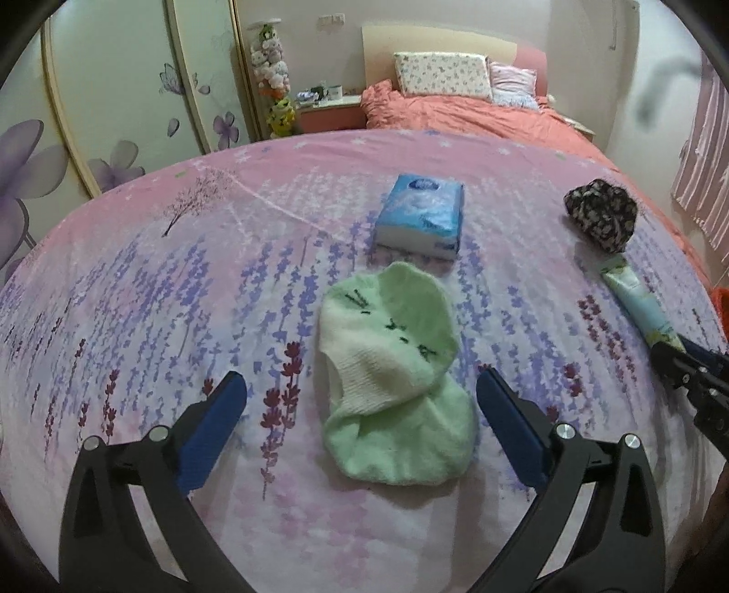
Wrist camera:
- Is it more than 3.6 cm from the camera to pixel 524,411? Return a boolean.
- True
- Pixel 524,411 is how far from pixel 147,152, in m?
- Just about 1.297 m.
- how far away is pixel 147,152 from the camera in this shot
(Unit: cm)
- 75.8 cm.
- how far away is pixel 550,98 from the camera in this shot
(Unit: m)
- It's roughly 1.458 m from the lens.
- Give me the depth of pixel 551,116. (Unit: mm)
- Close to 1363 mm.
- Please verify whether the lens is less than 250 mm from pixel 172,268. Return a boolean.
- True
